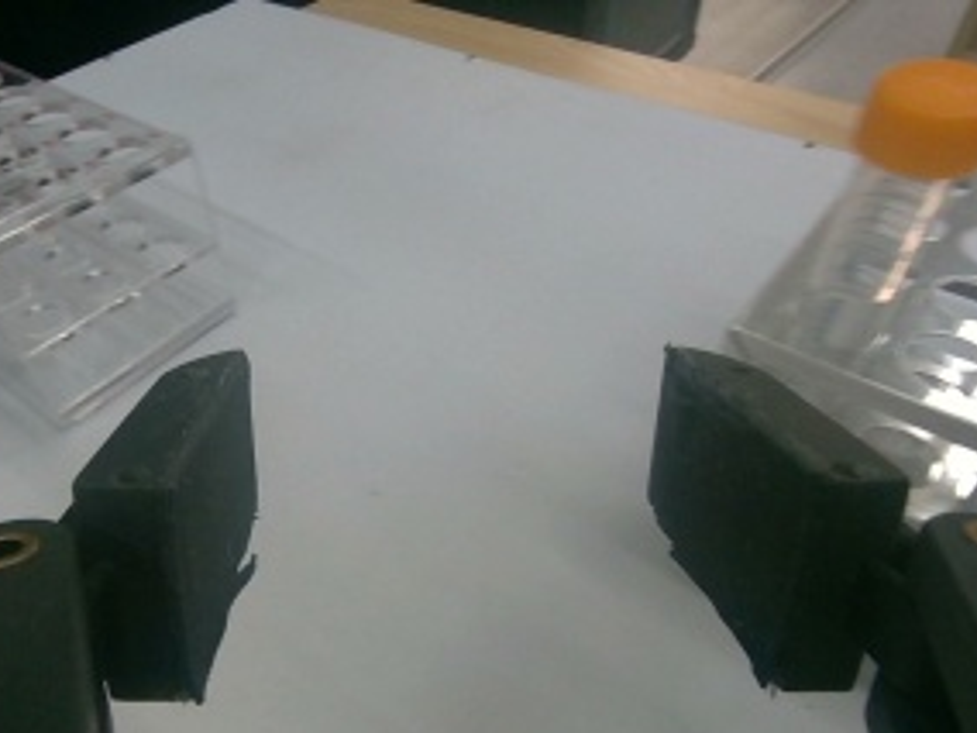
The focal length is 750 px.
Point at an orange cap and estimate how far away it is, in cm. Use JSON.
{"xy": [940, 101], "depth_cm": 11.8}
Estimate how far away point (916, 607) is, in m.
0.070
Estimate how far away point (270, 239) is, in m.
0.327
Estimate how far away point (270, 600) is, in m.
0.206
